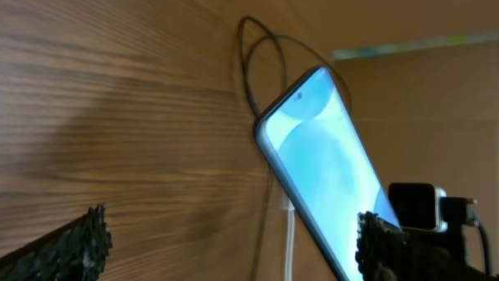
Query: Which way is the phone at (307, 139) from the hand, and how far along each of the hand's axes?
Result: Move the gripper 3.9 centimetres right, 0.5 centimetres up and 5.7 centimetres forward.
